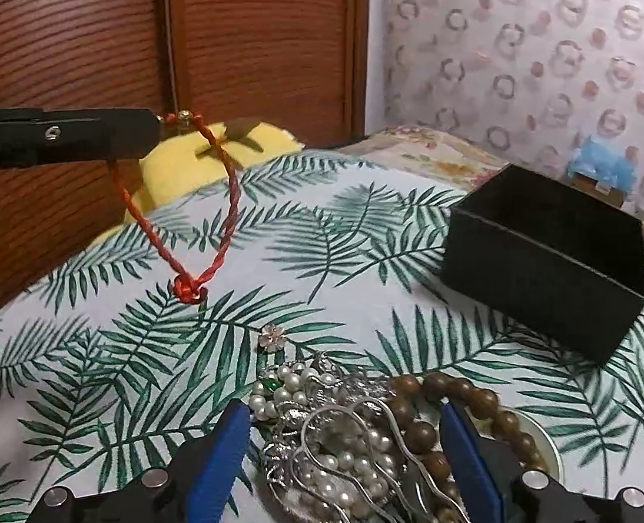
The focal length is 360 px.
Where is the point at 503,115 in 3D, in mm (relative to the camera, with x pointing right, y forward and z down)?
(992, 1757, -869)

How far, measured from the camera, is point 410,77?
6.582 ft

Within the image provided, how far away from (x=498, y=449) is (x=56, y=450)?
208 millimetres

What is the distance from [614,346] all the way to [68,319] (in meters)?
0.365

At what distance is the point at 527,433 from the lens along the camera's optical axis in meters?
0.134

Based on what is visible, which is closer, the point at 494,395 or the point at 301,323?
the point at 494,395

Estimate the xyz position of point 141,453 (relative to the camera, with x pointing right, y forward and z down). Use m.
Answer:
(-0.089, 0.141, 0.088)

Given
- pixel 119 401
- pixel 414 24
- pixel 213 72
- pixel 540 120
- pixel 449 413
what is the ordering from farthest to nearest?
pixel 414 24 > pixel 540 120 > pixel 213 72 > pixel 119 401 > pixel 449 413

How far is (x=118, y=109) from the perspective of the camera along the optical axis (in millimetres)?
105

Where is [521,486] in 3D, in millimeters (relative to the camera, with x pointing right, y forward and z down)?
(46, 61, 50)

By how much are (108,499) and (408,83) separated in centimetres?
237.5

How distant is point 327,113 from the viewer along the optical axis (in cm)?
125.0

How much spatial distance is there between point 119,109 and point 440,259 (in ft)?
0.738

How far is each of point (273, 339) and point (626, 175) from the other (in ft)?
6.633

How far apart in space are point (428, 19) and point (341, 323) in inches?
87.02

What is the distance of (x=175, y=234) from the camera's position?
12.11 inches

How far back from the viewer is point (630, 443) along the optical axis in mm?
121

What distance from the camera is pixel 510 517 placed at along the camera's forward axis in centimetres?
5.5

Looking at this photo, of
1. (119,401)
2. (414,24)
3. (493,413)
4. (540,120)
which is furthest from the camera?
(414,24)

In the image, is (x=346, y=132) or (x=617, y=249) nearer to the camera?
(x=617, y=249)

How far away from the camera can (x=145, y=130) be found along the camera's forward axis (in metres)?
0.112

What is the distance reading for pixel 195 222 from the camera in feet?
1.057
